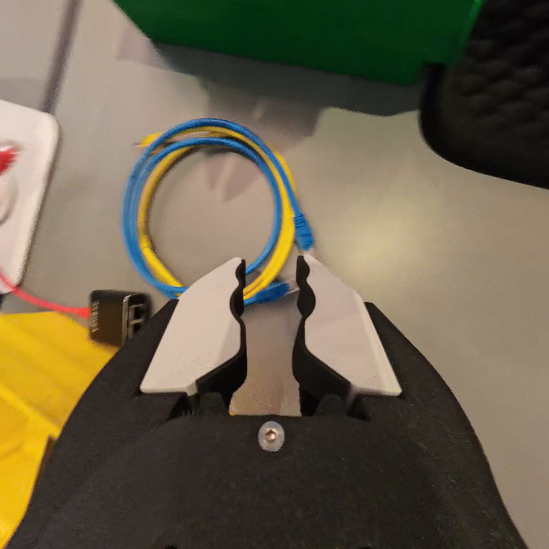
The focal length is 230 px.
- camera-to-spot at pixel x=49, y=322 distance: 9.4 inches.
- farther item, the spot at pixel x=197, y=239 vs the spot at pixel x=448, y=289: The spot at pixel x=197, y=239.
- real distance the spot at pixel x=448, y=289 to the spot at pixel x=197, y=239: 8.5 inches.
